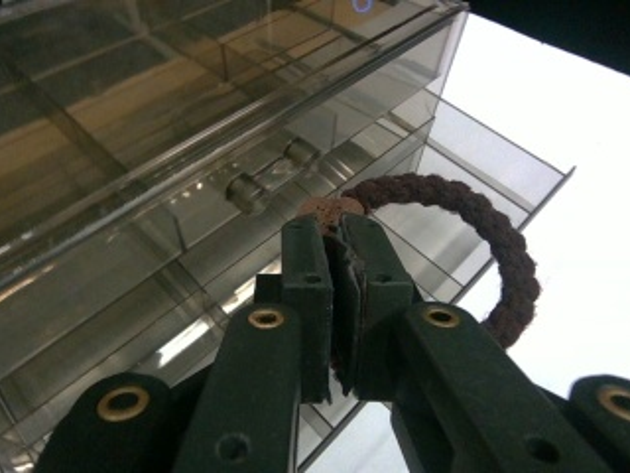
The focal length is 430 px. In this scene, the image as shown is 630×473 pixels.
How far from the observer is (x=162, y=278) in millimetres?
136

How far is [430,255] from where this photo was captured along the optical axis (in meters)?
0.233

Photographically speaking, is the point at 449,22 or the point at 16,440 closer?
the point at 16,440

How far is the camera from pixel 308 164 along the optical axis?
14.6 cm

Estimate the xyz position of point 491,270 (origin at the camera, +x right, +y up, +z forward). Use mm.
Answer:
(92, -18, 230)

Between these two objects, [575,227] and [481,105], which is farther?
[481,105]

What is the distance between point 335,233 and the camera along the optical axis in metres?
0.099

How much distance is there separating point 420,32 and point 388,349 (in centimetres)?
13.9

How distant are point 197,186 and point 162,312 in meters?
0.053

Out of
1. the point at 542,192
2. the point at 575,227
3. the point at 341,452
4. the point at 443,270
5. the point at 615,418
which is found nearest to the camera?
the point at 615,418

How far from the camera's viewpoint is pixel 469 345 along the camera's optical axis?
0.066 metres

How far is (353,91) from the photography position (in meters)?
0.156

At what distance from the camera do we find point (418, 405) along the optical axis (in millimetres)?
72

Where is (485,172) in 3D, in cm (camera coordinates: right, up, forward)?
(8.3, 3.2, 21.6)

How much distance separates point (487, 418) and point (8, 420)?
12.7 centimetres

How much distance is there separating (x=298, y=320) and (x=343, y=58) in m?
0.116

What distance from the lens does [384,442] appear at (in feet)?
0.576
